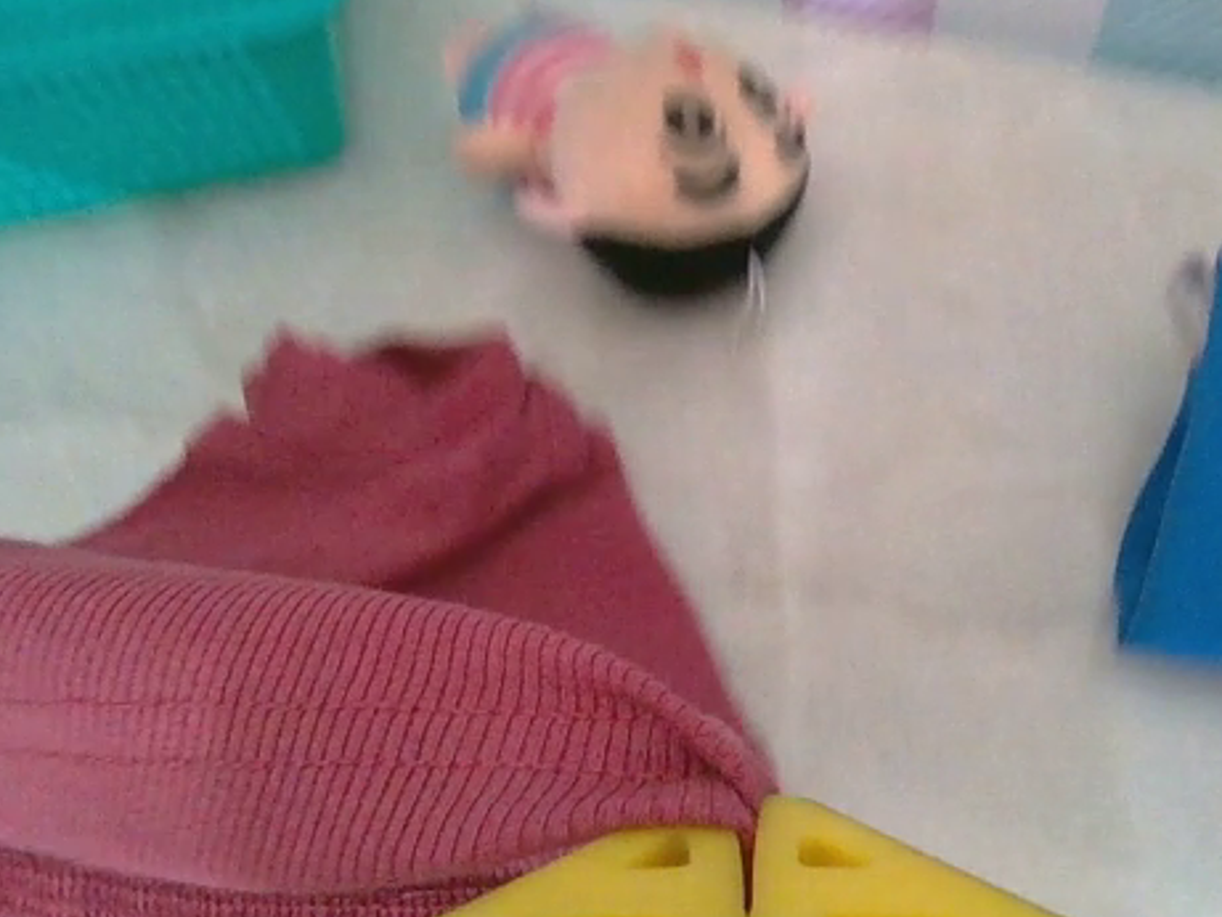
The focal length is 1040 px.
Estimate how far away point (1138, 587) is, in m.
0.372
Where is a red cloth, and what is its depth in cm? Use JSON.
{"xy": [290, 703], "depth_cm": 9.6}
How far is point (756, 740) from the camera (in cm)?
37.1
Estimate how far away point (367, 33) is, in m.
0.586
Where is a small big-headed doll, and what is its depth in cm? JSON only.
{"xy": [650, 133], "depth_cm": 41.1}
